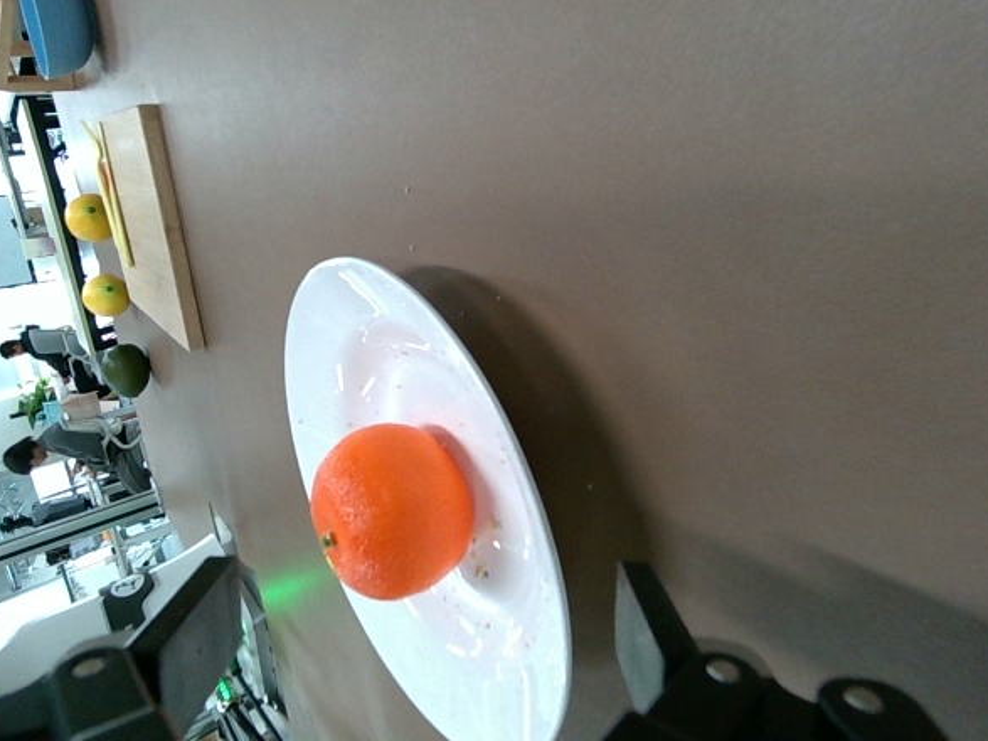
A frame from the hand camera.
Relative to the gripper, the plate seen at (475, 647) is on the right.
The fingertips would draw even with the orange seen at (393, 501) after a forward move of 3.7 inches.
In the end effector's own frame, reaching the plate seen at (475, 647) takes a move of 0.4 inches to the right, 3.8 inches down and 4.9 inches forward.
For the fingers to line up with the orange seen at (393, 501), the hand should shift 0.9 inches to the left.
